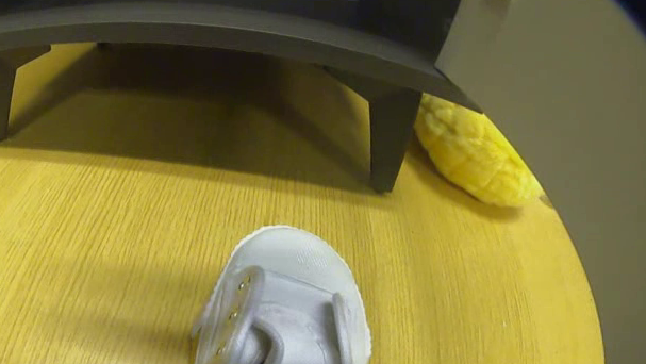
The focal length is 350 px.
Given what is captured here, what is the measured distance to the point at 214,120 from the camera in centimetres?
29.1

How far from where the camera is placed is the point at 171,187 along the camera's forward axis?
22.1 cm

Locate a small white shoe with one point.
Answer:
(290,327)

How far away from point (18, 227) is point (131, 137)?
0.406 feet

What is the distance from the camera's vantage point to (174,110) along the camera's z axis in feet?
0.96

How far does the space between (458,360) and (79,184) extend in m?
0.29

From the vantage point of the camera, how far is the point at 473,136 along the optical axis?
10.96 inches

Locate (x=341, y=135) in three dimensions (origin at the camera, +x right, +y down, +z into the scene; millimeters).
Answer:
(18, -48, 318)

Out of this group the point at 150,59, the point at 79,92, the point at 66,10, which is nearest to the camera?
the point at 66,10

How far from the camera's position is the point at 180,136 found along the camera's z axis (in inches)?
10.43

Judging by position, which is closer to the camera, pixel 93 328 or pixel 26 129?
pixel 93 328

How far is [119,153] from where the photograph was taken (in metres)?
0.23

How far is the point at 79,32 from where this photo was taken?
0.15 m

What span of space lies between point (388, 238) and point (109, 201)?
7.61 inches

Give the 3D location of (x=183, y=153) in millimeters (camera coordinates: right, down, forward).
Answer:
(-103, -27, 250)

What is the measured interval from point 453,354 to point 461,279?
65 mm

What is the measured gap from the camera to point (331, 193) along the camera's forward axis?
0.842 ft

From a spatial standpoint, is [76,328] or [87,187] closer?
[76,328]
